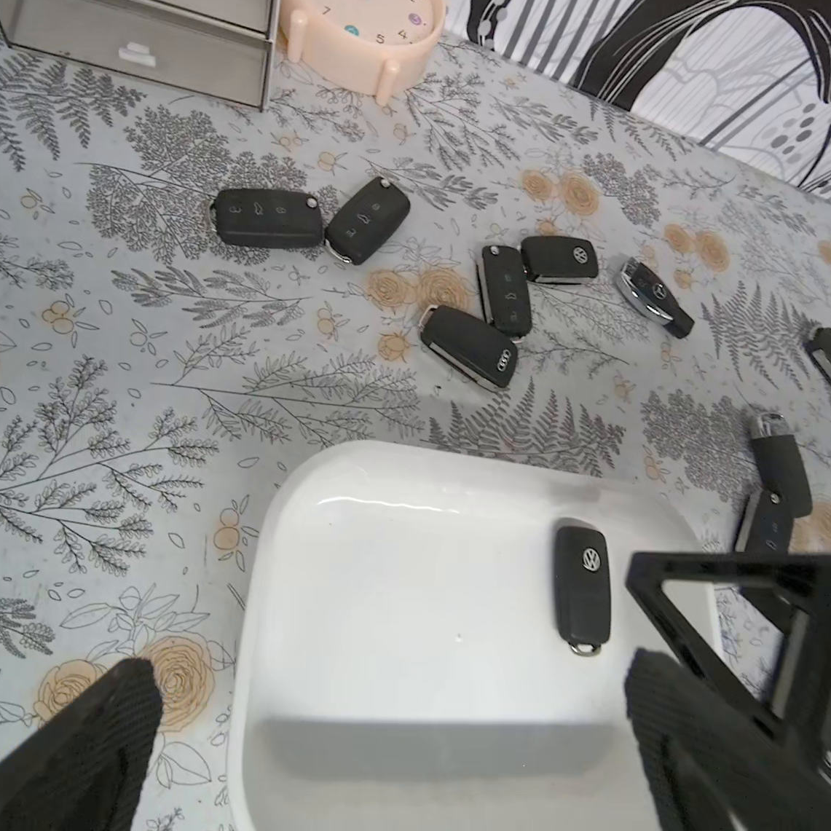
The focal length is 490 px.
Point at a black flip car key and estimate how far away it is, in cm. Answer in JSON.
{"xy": [499, 261], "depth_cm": 35.3}
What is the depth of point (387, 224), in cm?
33.1
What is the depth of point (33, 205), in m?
0.28
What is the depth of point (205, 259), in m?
0.30
